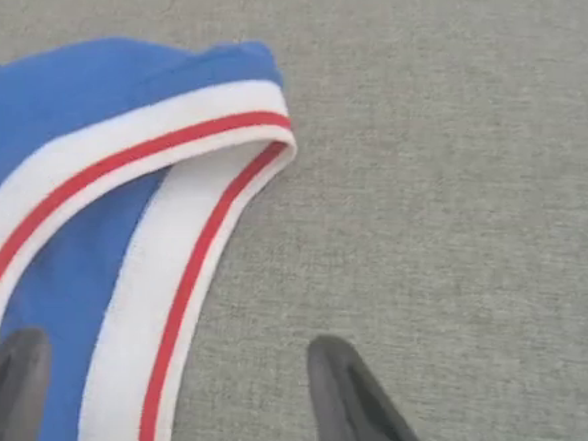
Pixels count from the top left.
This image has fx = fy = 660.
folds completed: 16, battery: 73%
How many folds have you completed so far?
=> I have completed 16 folds.
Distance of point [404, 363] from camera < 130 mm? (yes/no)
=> No
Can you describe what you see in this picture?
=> A blue fabric item with a white border and a red stripe lies partly folded over on a plain grey surface, with the two dark fingertips of my gripper at the bottom.
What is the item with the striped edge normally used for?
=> It looks like a piece of clothing, which is normally used for wearing.
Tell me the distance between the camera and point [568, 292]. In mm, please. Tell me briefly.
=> The depth is 194 mm.
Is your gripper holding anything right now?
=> No, your gripper's fingers are open and not holding anything.
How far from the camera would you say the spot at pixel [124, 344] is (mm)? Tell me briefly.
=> Approximately 171 mm.
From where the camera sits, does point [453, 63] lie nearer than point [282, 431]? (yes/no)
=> No
